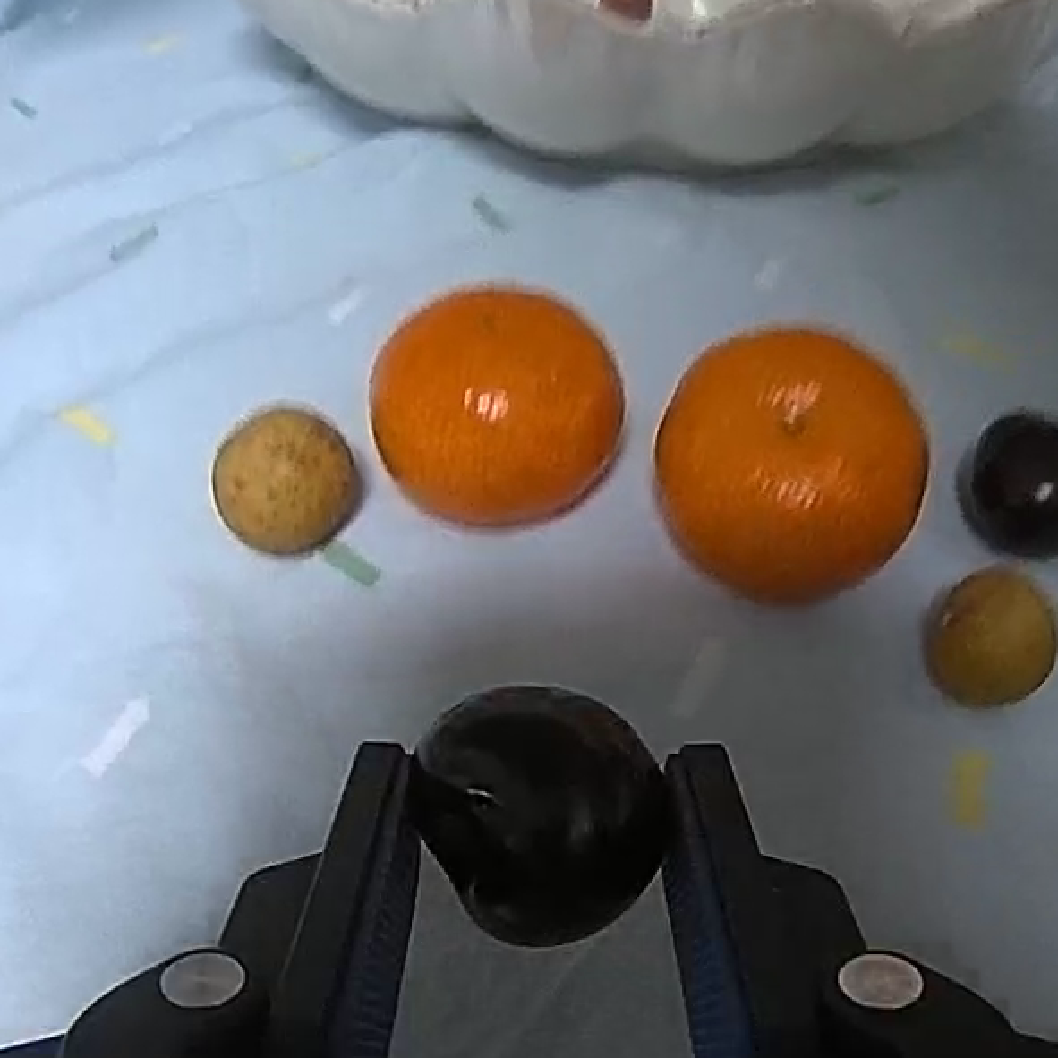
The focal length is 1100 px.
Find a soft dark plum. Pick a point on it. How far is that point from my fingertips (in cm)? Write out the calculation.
Where the fingertips would meet: at (536, 782), depth ≈ 13.1 cm
Soft dark plum: at (545, 838), depth ≈ 10.8 cm
Forward = object depth - fingertip depth = 10.8 - 13.1 = -2.3 cm
Right of the fingertips ≈ 0.1 cm
Down from the fingertips ≈ 0.0 cm
Total distance = sqrt(forward^2 + right^2 + down^2) = sqrt((-2.3)^2 + 0.1^2 + 0.0^2) = 2.3 cm
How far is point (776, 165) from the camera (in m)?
0.284
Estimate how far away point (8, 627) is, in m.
0.180
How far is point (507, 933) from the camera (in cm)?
11.2
